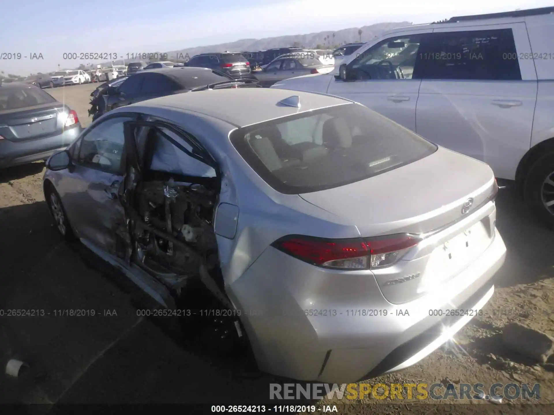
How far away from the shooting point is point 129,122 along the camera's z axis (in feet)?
11.2

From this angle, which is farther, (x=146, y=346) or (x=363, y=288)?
(x=146, y=346)

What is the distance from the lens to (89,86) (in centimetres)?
2792

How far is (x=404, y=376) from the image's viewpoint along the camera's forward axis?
281cm

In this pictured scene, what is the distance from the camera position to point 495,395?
8.56 ft

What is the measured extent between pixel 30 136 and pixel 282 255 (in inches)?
263

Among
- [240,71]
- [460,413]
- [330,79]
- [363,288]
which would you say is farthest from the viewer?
[240,71]

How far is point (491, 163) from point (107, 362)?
3.99 metres

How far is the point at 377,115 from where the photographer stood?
3.48 meters

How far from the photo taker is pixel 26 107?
25.5ft

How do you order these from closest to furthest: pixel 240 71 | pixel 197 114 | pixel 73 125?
pixel 197 114 → pixel 73 125 → pixel 240 71

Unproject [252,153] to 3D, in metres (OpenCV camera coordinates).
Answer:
(-0.14, -0.31, 2.62)

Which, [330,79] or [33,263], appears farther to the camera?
[330,79]

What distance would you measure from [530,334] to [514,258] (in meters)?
1.20

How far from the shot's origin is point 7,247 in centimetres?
496

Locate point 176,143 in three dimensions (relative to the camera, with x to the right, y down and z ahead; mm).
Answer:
(-665, -426, 3061)

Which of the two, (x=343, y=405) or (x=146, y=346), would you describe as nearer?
(x=343, y=405)

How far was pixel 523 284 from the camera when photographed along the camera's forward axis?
3.63m

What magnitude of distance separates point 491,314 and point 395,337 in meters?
1.50

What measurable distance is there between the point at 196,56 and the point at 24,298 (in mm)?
19246

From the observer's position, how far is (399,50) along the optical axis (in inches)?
221

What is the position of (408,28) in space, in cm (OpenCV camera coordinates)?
(154, -210, 542)

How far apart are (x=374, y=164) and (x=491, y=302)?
157 cm
